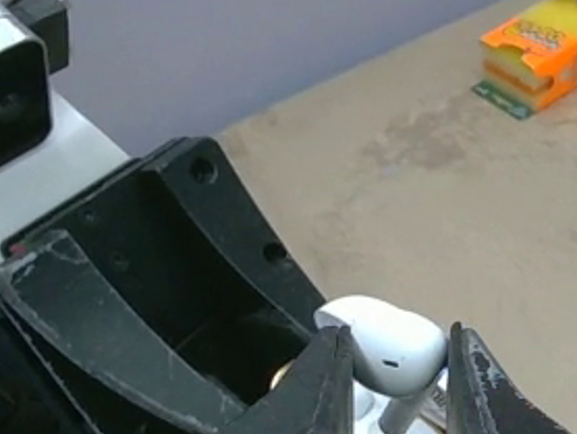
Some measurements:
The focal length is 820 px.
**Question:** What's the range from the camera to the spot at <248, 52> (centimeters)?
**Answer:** 79.3 cm.

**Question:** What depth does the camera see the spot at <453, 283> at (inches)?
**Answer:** 23.1 in.

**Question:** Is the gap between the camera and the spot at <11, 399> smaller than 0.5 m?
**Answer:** Yes.

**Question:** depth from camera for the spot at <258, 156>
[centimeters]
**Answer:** 74.7 cm.

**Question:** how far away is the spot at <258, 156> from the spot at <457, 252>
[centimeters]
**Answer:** 22.2 cm.

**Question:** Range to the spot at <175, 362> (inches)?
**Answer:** 8.4 in.

